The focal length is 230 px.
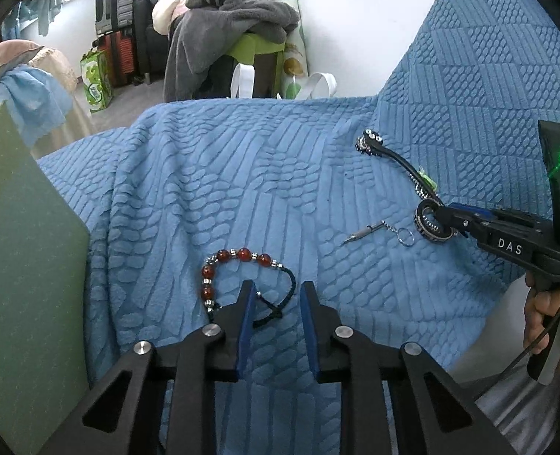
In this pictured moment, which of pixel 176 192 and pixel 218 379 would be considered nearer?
pixel 218 379

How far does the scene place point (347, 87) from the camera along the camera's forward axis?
0.53 m

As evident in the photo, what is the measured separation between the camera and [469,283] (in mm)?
167

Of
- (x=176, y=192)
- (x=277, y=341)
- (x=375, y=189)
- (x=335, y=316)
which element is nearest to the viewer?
(x=335, y=316)

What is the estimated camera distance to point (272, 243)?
15.0 centimetres

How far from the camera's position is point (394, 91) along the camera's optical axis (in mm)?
269

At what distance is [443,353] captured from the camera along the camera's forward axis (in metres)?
0.12

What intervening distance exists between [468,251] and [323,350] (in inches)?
9.16

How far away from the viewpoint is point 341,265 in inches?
6.00

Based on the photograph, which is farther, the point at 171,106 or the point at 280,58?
the point at 280,58

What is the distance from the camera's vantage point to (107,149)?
169 millimetres

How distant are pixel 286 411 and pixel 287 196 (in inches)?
5.82

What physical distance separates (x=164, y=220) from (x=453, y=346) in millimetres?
242

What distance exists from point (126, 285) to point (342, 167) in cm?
20.5

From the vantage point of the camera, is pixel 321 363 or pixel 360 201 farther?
pixel 360 201

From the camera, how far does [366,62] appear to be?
0.42 metres

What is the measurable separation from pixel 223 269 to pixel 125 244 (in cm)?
6.5

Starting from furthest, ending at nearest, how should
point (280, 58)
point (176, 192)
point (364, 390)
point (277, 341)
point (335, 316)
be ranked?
point (280, 58) > point (176, 192) > point (277, 341) > point (335, 316) > point (364, 390)

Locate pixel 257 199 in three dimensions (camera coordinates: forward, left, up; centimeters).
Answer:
(16.8, 1.7, 2.1)

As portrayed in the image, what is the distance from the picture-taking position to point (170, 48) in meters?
0.51

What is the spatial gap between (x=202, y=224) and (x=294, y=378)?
0.364 ft

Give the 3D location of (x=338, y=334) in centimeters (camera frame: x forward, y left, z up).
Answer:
(7.5, -2.1, -3.9)

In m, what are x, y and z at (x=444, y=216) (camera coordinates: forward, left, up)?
(0.174, -0.153, 0.011)
